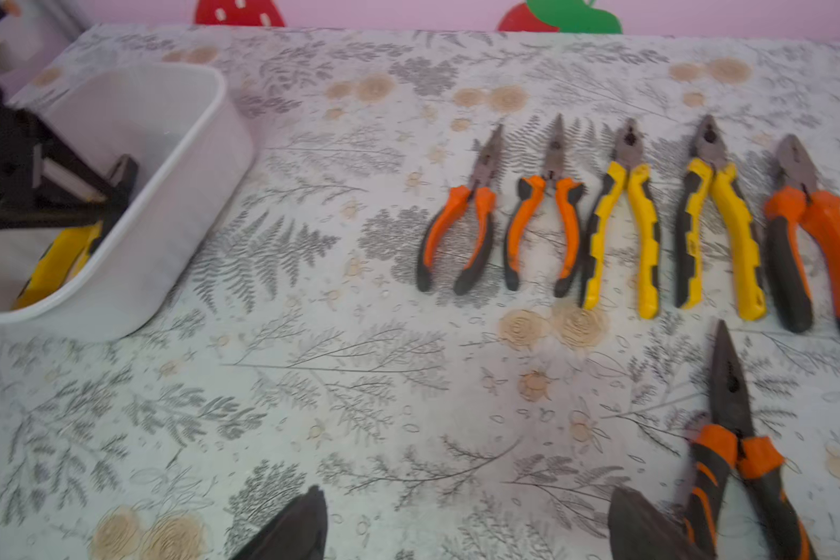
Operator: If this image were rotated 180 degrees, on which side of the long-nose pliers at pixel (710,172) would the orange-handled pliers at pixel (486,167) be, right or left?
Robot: right
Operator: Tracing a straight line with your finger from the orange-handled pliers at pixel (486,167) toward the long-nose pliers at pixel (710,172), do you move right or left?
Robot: right
